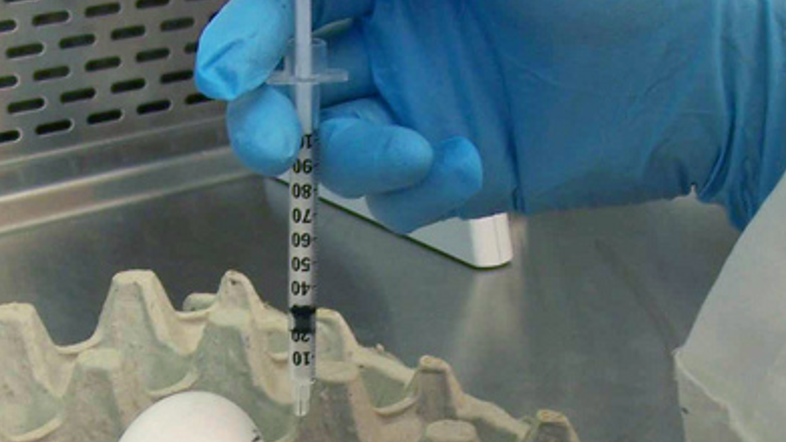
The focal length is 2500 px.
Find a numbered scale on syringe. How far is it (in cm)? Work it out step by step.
Pixel: (302, 256)
Edge pixels: (300, 376), (306, 131)
Size in the image = sqrt((306 - 300)^2 + (376 - 131)^2) = 245 px
Real size ≈ 6.4 cm
Distance = focal length * real size / size in the image = 2500 * 6.4 / 245 = 65.3 cm
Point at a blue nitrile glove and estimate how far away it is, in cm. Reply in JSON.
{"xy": [531, 51], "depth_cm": 63.4}
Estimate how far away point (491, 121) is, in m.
0.653
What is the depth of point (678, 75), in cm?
61.8
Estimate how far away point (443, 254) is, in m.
0.823
